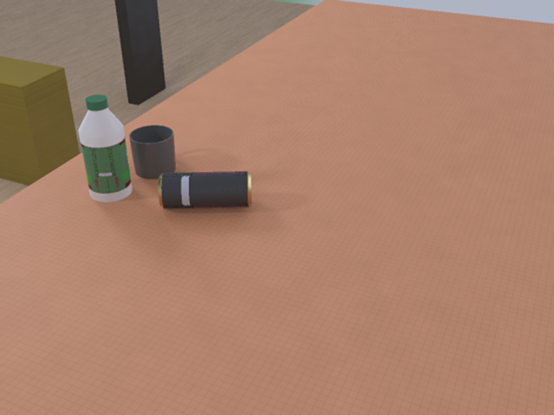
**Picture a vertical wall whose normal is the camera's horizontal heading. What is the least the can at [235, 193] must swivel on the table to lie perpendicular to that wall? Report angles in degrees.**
88°.

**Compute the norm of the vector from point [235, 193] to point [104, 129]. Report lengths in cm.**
21 centimeters.

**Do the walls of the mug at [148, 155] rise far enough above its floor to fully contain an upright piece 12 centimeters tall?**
No.

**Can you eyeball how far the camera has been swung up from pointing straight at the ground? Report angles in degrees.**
58°.

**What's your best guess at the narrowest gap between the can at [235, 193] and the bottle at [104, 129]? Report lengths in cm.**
6 centimeters.

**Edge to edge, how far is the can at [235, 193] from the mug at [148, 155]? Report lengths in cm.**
6 centimeters.

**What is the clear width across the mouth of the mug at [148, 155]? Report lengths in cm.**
7 centimeters.

